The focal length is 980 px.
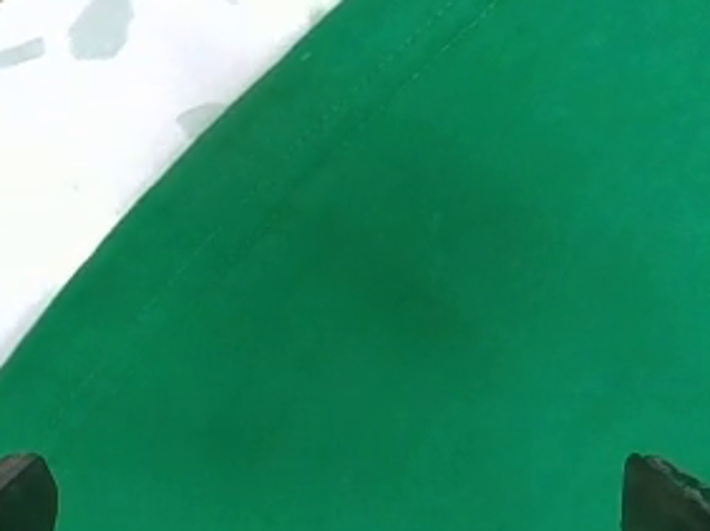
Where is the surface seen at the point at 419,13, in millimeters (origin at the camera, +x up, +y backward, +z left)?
(48, -190, -12)

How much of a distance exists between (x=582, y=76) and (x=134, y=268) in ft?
0.32

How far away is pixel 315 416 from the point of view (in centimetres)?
20.6

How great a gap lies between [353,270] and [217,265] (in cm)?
2.7

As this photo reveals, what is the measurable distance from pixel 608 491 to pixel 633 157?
2.85 inches

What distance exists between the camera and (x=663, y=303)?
0.20m

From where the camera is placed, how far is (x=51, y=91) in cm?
19.3

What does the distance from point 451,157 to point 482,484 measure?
0.231 ft

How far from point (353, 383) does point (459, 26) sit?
7.5cm

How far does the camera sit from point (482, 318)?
0.662ft

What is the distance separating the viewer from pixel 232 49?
19.2cm

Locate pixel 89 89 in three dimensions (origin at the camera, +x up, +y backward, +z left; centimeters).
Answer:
(3.4, -19.3, 5.1)

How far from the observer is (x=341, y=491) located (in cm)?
20.9

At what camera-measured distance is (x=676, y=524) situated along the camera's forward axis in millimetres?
119

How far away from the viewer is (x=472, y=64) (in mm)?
192

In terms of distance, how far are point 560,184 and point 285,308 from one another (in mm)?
61

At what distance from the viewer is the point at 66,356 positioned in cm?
20.3

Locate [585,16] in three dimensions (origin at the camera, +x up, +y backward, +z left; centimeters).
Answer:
(4.8, -19.1, -4.5)
